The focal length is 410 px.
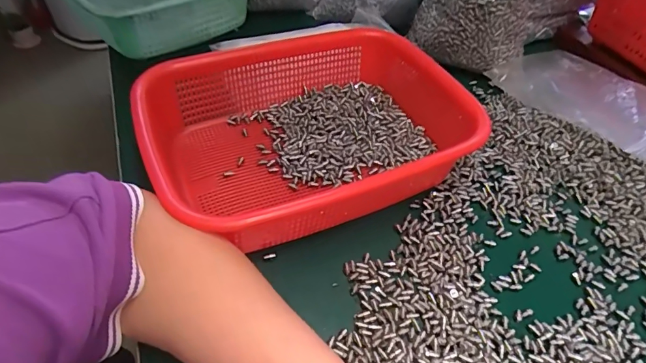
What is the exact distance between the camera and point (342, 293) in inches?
12.69

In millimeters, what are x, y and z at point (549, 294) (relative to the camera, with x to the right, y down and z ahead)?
(182, 90, 329)

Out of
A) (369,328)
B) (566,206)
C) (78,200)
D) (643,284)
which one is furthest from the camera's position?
(566,206)

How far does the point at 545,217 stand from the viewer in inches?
15.05

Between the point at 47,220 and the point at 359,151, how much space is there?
0.914 ft

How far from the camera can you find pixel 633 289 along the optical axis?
0.337m

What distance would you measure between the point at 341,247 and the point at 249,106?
0.202 m

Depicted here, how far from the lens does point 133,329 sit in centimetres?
26.0

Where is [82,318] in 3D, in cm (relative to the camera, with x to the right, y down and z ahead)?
(-12.3, 7.0, 20.9)

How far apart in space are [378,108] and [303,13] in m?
0.280

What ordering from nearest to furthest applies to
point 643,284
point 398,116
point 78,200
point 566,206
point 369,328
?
point 78,200 → point 369,328 → point 643,284 → point 566,206 → point 398,116

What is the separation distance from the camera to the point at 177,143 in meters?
0.415

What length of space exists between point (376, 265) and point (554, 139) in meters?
0.256

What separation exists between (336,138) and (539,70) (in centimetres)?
30.8

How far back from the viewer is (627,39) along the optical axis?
0.507 metres

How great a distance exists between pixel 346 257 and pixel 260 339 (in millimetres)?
125

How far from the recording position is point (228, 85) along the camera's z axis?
0.434m

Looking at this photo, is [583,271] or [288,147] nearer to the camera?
[583,271]

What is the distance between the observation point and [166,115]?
40.5 cm

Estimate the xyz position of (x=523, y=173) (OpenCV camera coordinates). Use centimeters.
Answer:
(20.5, -0.8, 41.9)

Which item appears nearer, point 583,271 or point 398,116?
point 583,271

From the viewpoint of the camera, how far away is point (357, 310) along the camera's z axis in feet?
1.026

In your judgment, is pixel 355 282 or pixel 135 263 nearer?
pixel 135 263
